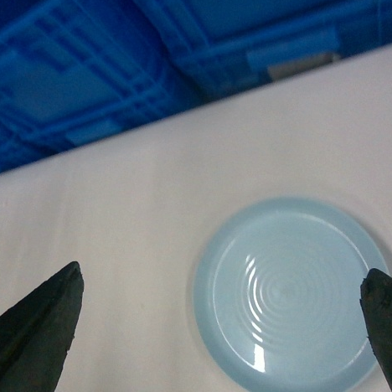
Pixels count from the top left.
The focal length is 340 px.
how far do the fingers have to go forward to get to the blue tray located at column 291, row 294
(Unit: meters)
around 0.155 m
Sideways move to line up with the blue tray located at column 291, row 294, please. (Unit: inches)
right by 3.3 in
